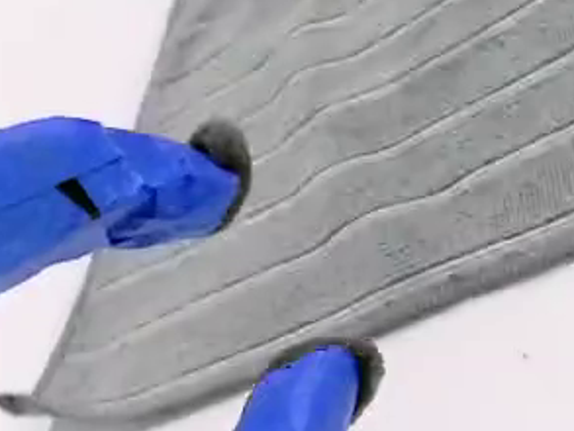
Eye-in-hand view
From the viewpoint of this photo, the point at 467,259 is 7.7 in away.
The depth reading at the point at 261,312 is 9.2 in.
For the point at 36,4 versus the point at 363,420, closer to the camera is the point at 363,420.
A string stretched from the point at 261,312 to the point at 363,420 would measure 2.0 in.
